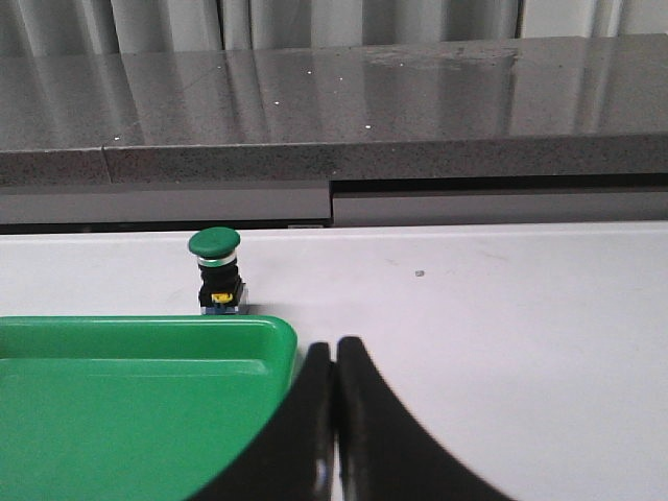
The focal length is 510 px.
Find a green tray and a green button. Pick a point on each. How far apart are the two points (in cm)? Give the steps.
Green tray: pixel (123, 407), depth ≈ 34.1 cm
Green button: pixel (212, 242), depth ≈ 37.7 cm
Difference across the image ≈ 11.9 cm
Depth difference = 37.7 − 34.1 = 3.6 cm
Straight-line distance = √(difference across the image² + depth difference²) = √(11.9² + 3.6²) = 12.4 cm
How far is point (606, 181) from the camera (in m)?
0.523
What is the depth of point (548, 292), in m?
0.433
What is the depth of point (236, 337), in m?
0.372
